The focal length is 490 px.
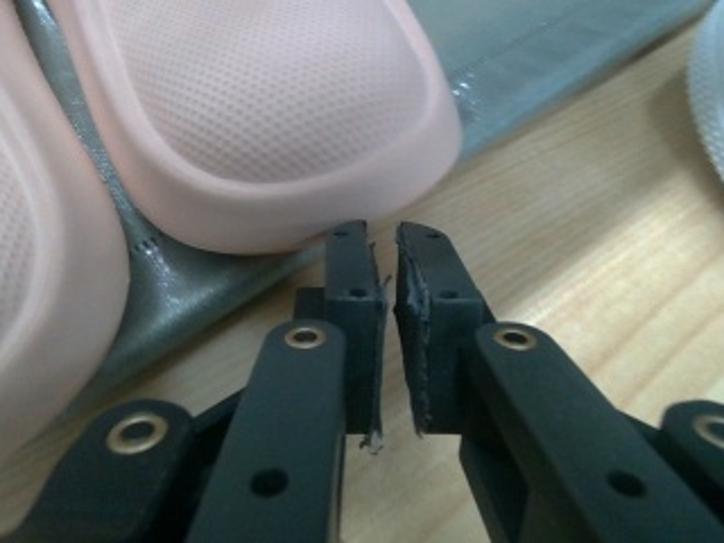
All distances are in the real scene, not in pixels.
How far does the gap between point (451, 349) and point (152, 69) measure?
0.093 metres

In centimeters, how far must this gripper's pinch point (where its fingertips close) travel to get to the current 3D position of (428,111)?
3.7

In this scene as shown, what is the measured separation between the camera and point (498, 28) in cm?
18.0

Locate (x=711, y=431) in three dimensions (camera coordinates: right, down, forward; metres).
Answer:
(0.040, 0.018, 0.057)

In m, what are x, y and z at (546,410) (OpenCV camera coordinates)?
(0.022, 0.017, 0.059)

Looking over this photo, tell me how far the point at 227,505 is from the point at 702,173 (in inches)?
6.94

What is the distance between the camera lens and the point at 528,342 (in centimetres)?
7.3

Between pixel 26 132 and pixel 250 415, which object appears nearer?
pixel 250 415

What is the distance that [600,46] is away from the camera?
174 millimetres

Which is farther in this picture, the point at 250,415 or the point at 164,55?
the point at 164,55

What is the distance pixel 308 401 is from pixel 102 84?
0.098 m

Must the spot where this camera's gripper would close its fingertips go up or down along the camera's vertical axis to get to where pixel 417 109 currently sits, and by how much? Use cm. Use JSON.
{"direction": "up", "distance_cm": 3.4}

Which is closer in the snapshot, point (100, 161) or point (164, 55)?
point (164, 55)

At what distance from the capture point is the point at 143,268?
0.121 m

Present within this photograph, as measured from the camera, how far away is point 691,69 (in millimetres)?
155

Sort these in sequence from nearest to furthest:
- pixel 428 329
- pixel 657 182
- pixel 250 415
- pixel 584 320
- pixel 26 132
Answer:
pixel 250 415
pixel 428 329
pixel 26 132
pixel 584 320
pixel 657 182

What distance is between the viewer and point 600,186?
6.06 inches

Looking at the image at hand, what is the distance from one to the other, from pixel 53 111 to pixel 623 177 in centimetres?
16.2

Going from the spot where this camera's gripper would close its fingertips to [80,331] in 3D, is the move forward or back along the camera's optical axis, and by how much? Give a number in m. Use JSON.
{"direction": "back", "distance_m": 0.017}

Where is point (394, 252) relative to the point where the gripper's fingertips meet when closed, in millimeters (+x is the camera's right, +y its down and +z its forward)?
(6, 0, 22)

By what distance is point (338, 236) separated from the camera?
0.354ft

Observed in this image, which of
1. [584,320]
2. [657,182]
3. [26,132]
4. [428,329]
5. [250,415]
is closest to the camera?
[250,415]

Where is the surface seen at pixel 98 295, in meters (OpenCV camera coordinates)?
(-0.052, 0.005, 0.095)

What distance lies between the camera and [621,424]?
5.6 cm

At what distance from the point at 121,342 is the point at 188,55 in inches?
2.73

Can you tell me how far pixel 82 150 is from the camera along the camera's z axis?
116 millimetres

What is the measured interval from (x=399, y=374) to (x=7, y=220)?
0.281ft
